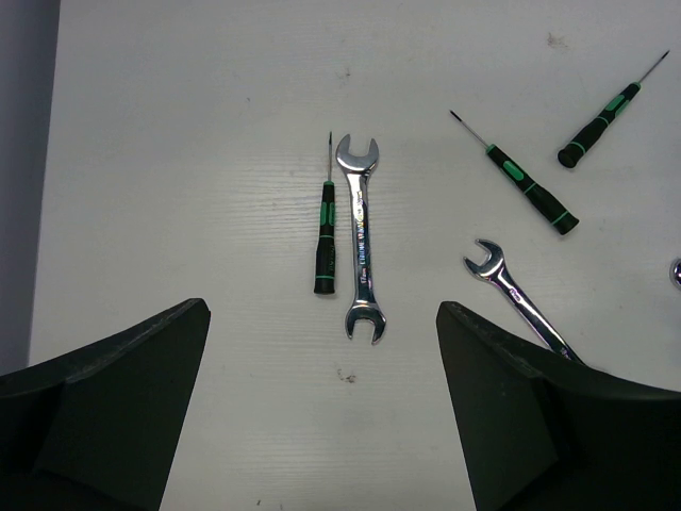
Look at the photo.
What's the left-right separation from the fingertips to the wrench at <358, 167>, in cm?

right 2.4

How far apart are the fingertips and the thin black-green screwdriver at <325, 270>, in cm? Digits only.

19.2

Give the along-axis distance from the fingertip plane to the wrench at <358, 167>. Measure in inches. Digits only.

8.4

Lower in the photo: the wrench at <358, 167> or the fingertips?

the fingertips

